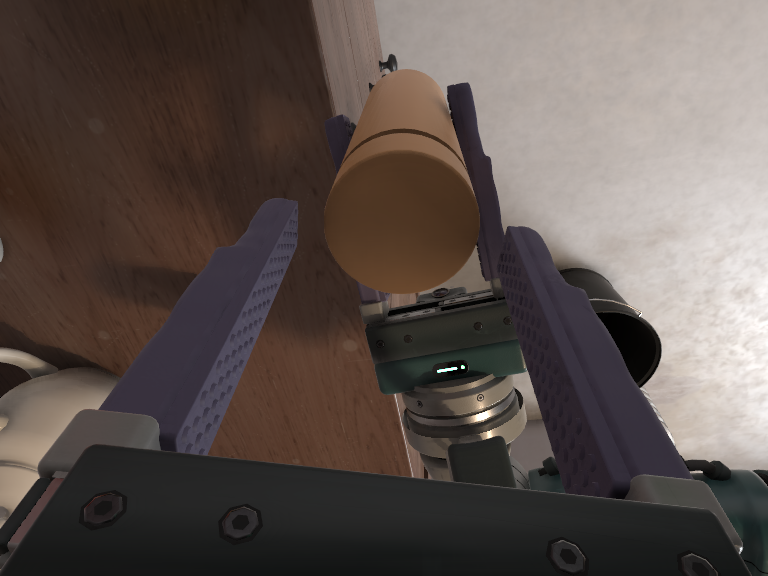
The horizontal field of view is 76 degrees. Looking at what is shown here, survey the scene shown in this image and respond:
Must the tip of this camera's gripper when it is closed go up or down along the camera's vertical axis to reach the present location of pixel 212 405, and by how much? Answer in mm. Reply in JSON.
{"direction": "down", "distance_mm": 40}

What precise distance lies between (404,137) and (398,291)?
54 millimetres

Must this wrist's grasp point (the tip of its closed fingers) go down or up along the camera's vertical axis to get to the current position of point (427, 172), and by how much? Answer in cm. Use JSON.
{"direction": "up", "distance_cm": 1.9}

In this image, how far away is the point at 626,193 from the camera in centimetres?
119.5

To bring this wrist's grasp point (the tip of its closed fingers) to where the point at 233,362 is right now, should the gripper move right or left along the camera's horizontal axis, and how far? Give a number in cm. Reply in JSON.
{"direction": "left", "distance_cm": 3.7}

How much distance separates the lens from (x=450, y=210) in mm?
163

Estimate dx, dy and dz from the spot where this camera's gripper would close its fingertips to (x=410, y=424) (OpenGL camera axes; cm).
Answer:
(0.9, -9.4, -11.0)

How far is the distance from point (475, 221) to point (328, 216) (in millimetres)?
49

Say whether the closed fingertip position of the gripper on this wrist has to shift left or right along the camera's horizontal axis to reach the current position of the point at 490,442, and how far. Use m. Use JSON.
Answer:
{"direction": "right", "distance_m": 0.037}

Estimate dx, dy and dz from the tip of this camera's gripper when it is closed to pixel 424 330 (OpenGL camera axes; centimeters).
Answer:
(1.6, -4.0, -9.1)

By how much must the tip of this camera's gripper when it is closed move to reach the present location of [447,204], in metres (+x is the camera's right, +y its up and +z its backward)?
(0.015, 0.010, 0.005)

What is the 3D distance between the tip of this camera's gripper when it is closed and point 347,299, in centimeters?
27.5

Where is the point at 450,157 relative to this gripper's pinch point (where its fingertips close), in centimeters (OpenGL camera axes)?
(1.7, 2.6, 0.2)

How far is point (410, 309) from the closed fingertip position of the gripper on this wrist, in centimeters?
12.5

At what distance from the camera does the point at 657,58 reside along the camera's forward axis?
1.04 meters

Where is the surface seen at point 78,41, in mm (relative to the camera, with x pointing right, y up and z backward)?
(-209, 169, -338)

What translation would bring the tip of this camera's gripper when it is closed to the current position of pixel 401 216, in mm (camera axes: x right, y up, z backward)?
(0, 6, 2)

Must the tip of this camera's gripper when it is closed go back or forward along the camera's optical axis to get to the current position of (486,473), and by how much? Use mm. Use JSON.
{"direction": "forward", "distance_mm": 27}

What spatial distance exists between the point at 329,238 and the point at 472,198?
0.05 m

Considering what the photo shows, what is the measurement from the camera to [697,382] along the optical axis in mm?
1491
